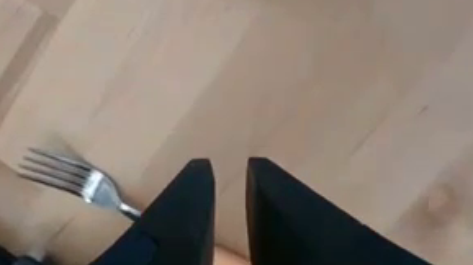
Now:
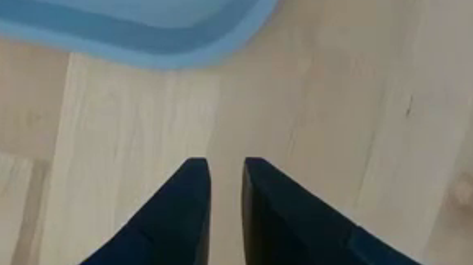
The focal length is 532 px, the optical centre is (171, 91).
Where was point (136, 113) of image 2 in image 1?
[167, 4]
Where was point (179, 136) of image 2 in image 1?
[200, 41]
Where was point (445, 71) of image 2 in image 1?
out of view
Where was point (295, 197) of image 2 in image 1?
on the gripper
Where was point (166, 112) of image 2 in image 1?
[197, 14]
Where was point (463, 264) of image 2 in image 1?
hidden
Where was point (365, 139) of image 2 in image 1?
[374, 117]
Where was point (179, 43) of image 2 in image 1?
out of view
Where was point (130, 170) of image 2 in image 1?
[136, 57]
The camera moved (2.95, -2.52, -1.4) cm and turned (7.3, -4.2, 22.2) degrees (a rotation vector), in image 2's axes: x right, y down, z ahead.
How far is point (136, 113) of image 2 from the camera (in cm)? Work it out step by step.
In image 1: (167, 4)
Lens distortion: small
With the camera's turn undone = (167, 4) rotated by (-7.3, 4.2, -22.2) degrees = (186, 71)
Shift in x = 186 - 136 = 50 px
Pixels from centre = 186 - 171 = 15 px
Depth = (focal length * move right - pixels from centre * move ahead) / shift = (532 * 2.95 - 15 * (-1.4)) / 50 = (1569.4 - (-21)) / 50 = 1590.4 / 50 = 31.8 cm
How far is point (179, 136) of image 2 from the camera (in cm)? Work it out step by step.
In image 1: (200, 41)
Lens distortion: small
With the camera's turn undone = (200, 41) rotated by (-7.3, 4.2, -22.2) degrees = (230, 92)
Shift in x = 230 - 179 = 51 px
Pixels from centre = 230 - 171 = 59 px
Depth = (focal length * move right - pixels from centre * move ahead) / shift = (532 * 2.95 - 59 * (-1.4)) / 51 = (1569.4 - (-82.6)) / 51 = 1652 / 51 = 32.4 cm
